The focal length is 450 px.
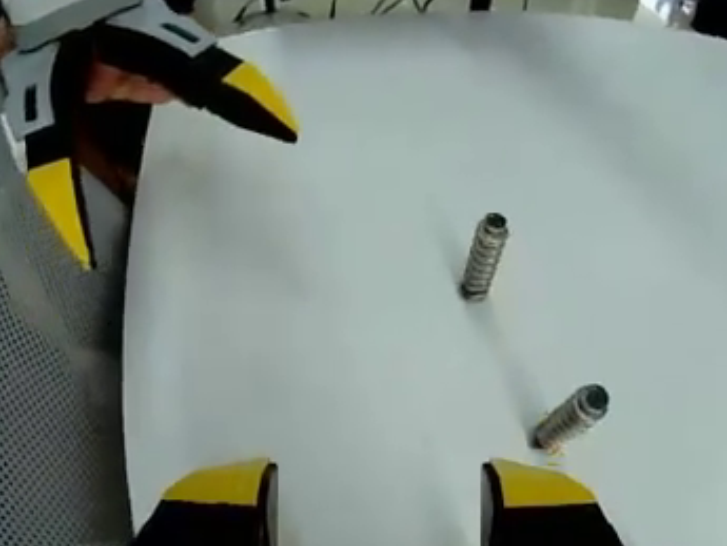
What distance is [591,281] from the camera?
0.25 m

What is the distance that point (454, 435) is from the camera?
194 mm

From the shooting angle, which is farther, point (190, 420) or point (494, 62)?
point (494, 62)

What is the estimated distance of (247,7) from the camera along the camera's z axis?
2.12 meters

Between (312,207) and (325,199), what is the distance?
1.1cm

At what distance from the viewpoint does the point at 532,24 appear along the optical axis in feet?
1.66

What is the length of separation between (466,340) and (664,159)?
27.9 cm

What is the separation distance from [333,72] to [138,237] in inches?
9.62

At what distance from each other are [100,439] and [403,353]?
0.566ft

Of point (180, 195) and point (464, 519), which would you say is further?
point (180, 195)

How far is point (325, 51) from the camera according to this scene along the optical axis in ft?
1.41

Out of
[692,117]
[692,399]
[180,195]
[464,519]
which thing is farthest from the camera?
[692,117]

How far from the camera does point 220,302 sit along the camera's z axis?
0.787 ft

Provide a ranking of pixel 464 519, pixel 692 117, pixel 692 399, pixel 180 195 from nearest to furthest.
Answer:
pixel 464 519, pixel 692 399, pixel 180 195, pixel 692 117

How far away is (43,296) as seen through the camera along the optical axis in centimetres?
20.5

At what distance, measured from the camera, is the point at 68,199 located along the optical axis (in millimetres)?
141

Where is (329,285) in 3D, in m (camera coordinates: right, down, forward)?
(-0.019, 0.007, 0.246)

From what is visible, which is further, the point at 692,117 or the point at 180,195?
the point at 692,117

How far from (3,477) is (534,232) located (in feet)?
1.08

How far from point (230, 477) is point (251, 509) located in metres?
0.02

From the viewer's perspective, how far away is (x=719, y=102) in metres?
0.42

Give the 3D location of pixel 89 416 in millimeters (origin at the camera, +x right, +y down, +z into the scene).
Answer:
(-150, 78, 203)

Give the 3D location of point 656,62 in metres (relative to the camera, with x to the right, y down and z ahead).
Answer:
(0.403, -0.291, 0.468)
